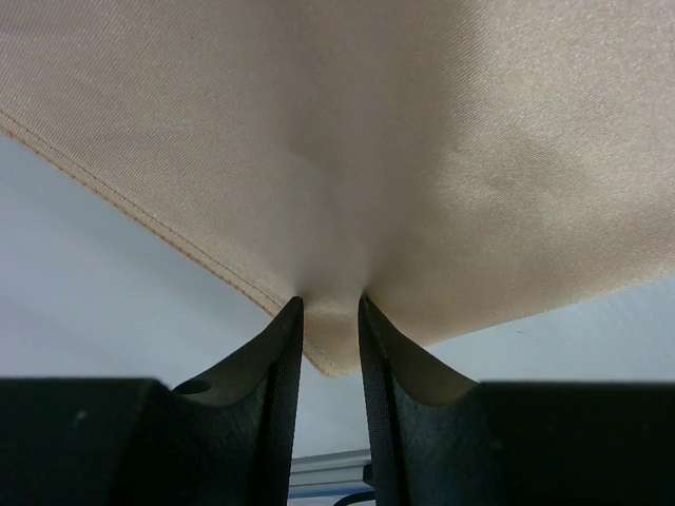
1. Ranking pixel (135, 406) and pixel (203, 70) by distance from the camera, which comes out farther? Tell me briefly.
Ranking pixel (135, 406) and pixel (203, 70) by depth, the farther comes out as pixel (203, 70).
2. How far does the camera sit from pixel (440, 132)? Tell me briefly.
The camera sees pixel (440, 132) at a depth of 0.096 m.
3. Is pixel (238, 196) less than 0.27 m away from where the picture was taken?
yes
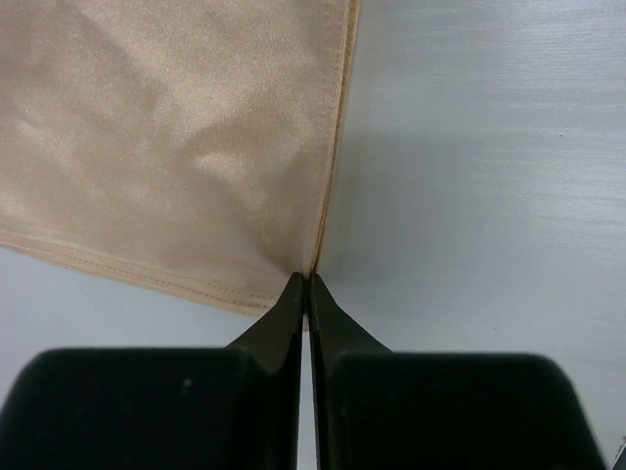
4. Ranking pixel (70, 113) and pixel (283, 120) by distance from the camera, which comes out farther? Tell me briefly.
Ranking pixel (70, 113) and pixel (283, 120) by depth, the farther comes out as pixel (70, 113).
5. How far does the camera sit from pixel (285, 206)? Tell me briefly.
The camera sees pixel (285, 206) at a depth of 0.140 m.
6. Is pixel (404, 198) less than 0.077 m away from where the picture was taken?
no
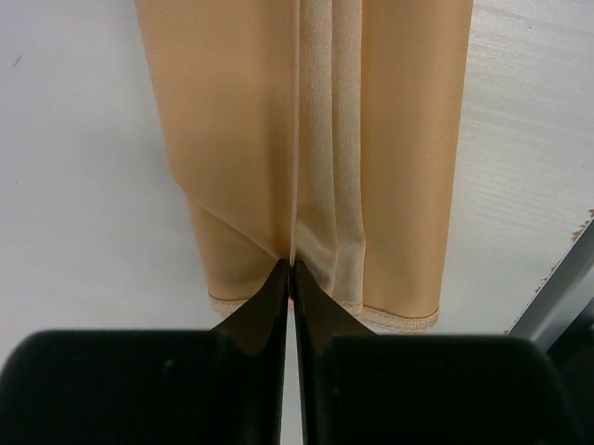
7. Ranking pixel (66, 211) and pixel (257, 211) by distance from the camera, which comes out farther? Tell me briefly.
Ranking pixel (66, 211) and pixel (257, 211) by depth, the farther comes out as pixel (66, 211).
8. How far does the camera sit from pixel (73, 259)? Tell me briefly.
The camera sees pixel (73, 259) at a depth of 0.180 m.
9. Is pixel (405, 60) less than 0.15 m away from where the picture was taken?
yes
